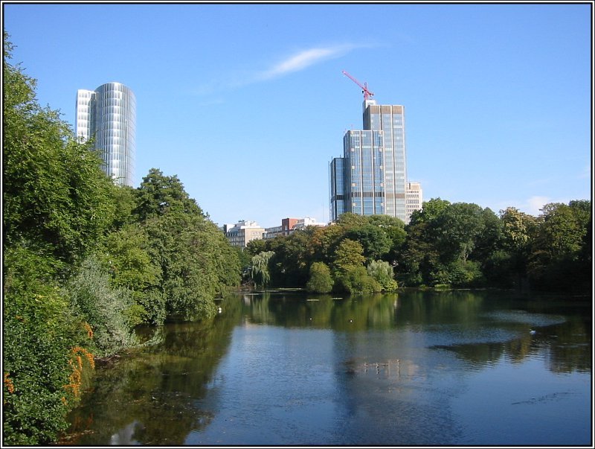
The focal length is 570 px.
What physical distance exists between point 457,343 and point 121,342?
1661 centimetres

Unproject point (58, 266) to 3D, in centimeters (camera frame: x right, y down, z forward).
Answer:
(-705, 123, 1670)

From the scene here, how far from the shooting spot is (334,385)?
2069 centimetres

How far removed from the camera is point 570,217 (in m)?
59.4

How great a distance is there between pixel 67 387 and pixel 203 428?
395cm

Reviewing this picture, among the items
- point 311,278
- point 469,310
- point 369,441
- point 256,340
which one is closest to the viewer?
point 369,441

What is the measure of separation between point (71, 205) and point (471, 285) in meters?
64.1

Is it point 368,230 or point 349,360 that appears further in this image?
point 368,230

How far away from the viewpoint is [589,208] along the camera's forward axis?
62469 mm

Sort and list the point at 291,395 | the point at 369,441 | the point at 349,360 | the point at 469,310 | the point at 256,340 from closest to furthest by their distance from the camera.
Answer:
the point at 369,441
the point at 291,395
the point at 349,360
the point at 256,340
the point at 469,310

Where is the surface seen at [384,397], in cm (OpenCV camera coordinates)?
(287, 570, 1862)

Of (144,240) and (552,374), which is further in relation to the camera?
(144,240)

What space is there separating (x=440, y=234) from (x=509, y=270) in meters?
10.3

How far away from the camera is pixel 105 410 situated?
17453mm

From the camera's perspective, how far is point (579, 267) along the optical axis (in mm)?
55312

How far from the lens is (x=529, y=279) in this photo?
66125 millimetres

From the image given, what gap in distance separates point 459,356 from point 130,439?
15913mm

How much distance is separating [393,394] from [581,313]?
86.5 ft

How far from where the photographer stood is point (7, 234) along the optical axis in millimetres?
15547

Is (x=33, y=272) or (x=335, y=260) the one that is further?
(x=335, y=260)

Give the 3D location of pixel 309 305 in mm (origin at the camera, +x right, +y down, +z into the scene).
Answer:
(1114, 7832, 54750)

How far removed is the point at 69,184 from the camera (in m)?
17.6

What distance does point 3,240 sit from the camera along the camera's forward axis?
1499 centimetres
